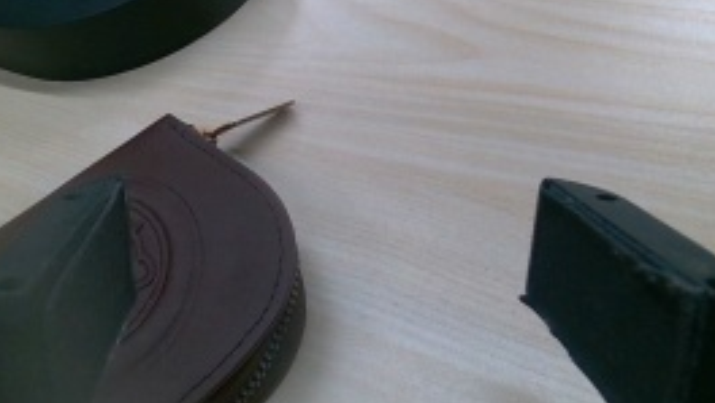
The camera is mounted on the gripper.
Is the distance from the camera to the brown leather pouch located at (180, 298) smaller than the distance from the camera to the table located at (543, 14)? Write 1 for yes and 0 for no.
1

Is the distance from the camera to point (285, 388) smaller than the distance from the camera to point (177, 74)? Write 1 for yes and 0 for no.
1

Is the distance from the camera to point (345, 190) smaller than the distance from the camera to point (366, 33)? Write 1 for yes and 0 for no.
1

